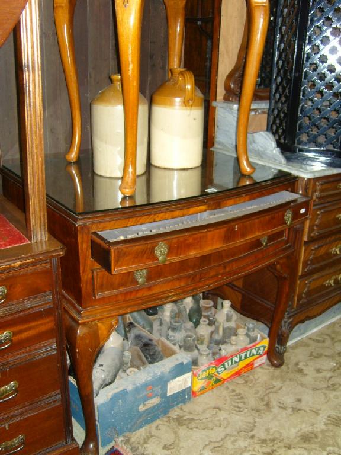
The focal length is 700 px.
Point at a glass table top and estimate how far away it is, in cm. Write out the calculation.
Position in the image: (149, 183)
Edges: (9, 169), (286, 174)
Size in the image = sqrt((286 - 9)**2 + (174 - 169)**2) = 277 px
Physical size ~ 95.6 cm
Distance from the camera = focal length * physical size / size in the image = 700 * 95.6 / 277 = 241.6 cm
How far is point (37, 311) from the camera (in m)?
2.132
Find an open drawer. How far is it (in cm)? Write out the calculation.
Position in the image: (196, 232)
Edges: (93, 257), (308, 205)
Size in the image = sqrt((308 - 93)**2 + (257 - 205)**2) = 221 px
Physical size ~ 69.5 cm
Distance from the camera = focal length * physical size / size in the image = 700 * 69.5 / 221 = 220.1 cm
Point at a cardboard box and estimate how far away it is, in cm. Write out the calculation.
Position in the image: (138, 396)
Edges: (81, 427), (190, 368)
Size in the image = sqrt((190 - 81)**2 + (427 - 368)**2) = 124 px
Physical size ~ 44.9 cm
Distance from the camera = focal length * physical size / size in the image = 700 * 44.9 / 124 = 253.5 cm
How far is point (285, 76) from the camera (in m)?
2.857
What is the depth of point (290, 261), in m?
2.759
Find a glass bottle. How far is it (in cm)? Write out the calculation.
Position in the image: (224, 312)
Edges: (221, 334), (228, 300)
Size in the image = sqrt((228 - 221)**2 + (334 - 300)**2) = 35 px
Physical size ~ 14.8 cm
Distance from the camera = focal length * physical size / size in the image = 700 * 14.8 / 35 = 296.0 cm
